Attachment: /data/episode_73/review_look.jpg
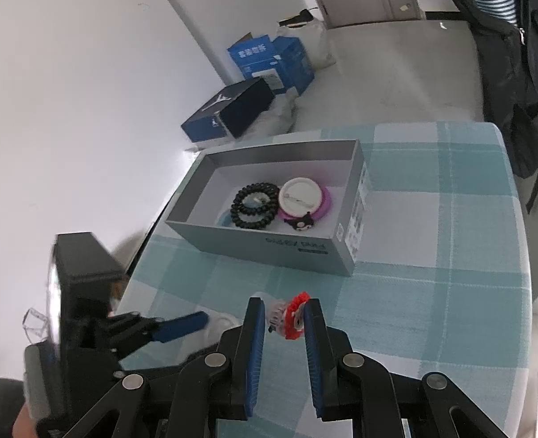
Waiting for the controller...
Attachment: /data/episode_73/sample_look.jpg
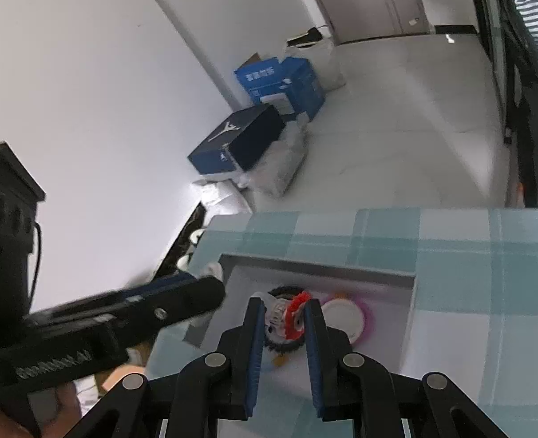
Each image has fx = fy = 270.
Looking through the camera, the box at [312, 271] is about 21.7 cm away.
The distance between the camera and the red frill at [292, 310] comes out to 12.2 cm.
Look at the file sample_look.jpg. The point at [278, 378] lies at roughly 21.8 cm from the camera.
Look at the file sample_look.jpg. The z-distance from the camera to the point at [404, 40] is 153.6 cm.
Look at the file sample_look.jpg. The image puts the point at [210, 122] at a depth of 117.3 cm.
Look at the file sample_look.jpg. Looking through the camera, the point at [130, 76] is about 84.7 cm away.
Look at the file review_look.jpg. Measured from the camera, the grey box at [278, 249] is 21.4 cm away.
